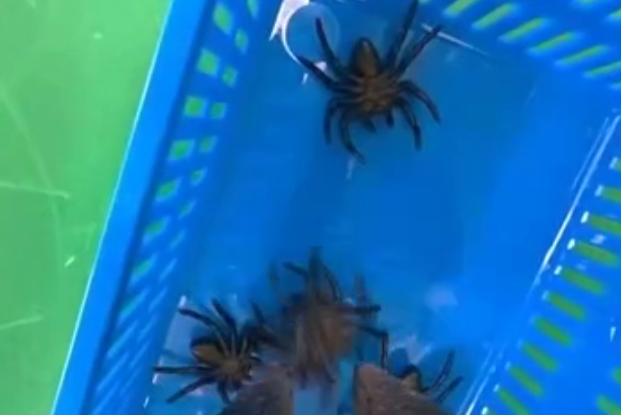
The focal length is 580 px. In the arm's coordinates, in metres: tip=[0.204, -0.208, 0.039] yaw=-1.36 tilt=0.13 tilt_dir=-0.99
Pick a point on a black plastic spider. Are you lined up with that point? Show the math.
Black plastic spider: at (316, 318)
Going straight down, the gripper lands at: (292, 319)
Offset right in the picture ~ 0.006 m
Offset up in the picture ~ 0.000 m
Picture right, in the arm's axes = (cos(yaw), sin(yaw)) = (cos(-1.36), sin(-1.36)) = (0.209, -0.978)
Picture up, in the arm's axes = (-sin(yaw), cos(yaw)) = (0.978, 0.209)
Move = offset right * picture right + offset up * picture up = 0.006 * (0.209, -0.978) + 0.000 * (0.978, 0.209) = (0.001, -0.006) m
Goal = tip + move = (0.204, -0.208) + (0.001, -0.006) = (0.205, -0.214) m
Length of the move = sqrt(0.001**2 + (-0.006)**2) = 0.006 m
Lined up (within 0.02 m)? 0.006 < 0.02, so yes
